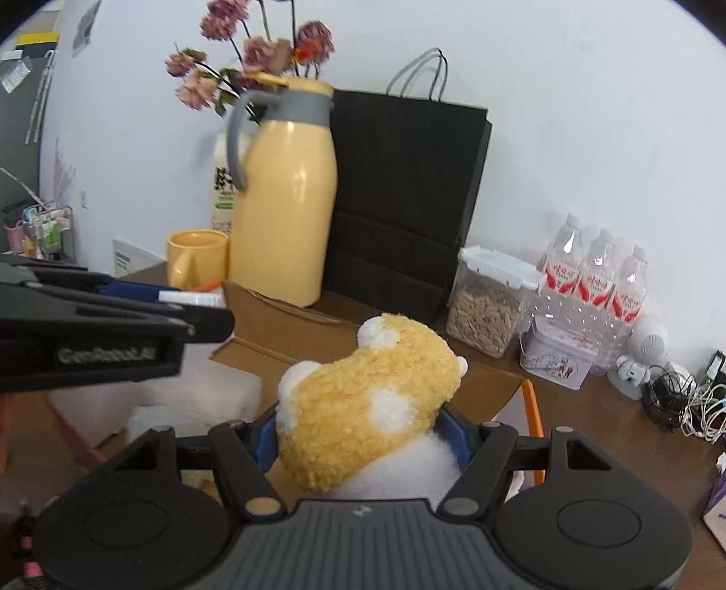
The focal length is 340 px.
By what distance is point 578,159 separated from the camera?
40.7 cm

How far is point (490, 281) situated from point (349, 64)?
478 mm

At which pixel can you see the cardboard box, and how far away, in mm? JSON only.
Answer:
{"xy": [291, 331], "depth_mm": 336}

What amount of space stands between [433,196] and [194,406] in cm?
38.5

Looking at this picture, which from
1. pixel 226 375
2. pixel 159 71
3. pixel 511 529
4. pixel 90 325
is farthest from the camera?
pixel 159 71

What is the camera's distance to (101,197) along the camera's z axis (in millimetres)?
990

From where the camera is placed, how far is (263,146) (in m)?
0.356

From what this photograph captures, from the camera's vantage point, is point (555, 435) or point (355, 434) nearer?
point (555, 435)

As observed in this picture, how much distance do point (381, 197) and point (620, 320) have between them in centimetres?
41.8

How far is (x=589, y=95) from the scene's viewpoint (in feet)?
1.150

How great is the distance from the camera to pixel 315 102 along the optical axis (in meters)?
0.351

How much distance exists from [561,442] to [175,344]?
122 millimetres

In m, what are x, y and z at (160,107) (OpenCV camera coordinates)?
(-0.608, -0.660, 0.714)

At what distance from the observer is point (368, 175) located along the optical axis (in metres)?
0.468

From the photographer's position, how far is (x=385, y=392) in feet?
0.361

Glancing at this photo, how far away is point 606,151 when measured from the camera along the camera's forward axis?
1.239 feet

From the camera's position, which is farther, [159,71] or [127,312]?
[159,71]

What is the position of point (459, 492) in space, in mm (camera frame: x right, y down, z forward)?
(20, 33, 61)

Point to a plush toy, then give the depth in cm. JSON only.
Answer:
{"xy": [368, 400], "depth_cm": 10.8}
